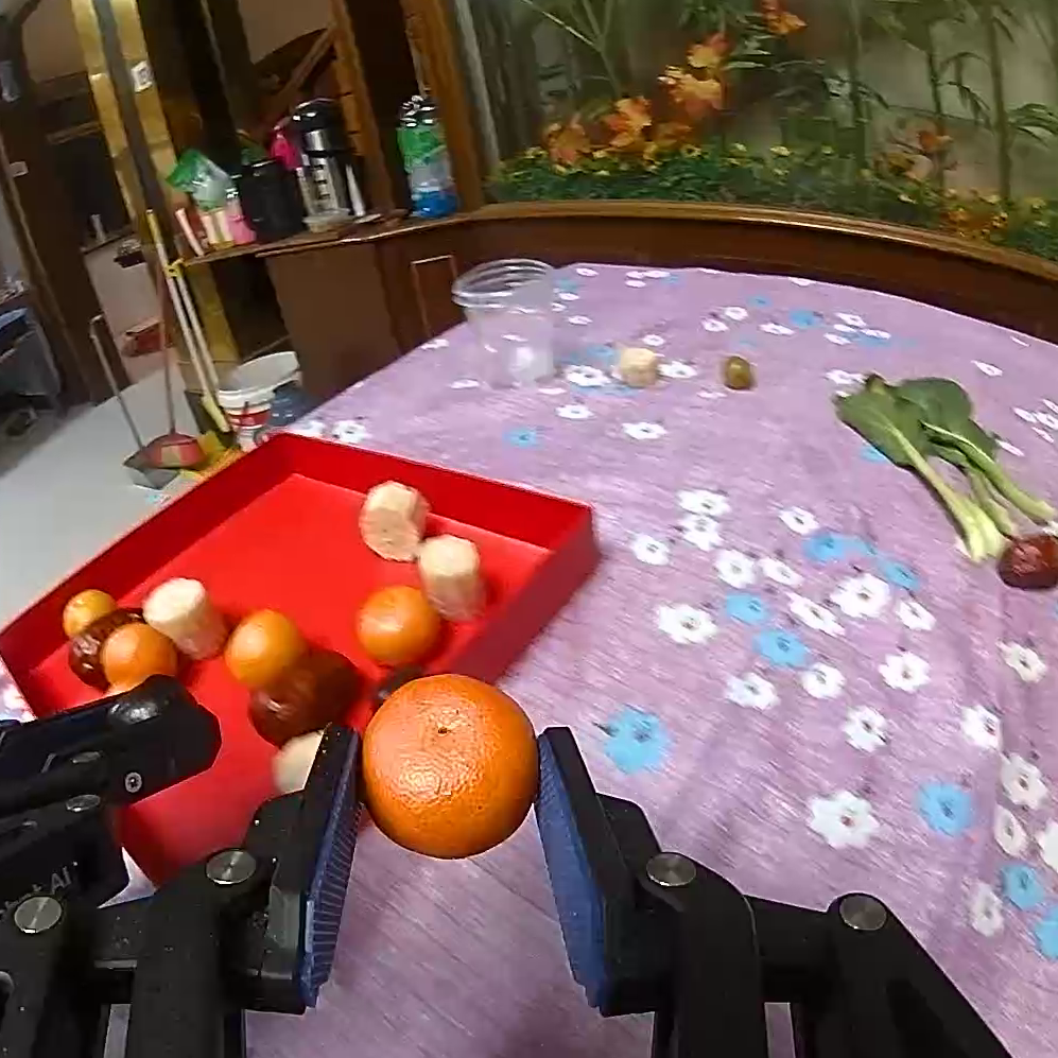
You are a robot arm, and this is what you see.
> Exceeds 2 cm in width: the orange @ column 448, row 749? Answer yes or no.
yes
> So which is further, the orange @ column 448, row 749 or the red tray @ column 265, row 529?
the red tray
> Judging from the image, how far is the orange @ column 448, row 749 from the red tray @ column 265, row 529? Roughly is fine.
12 in
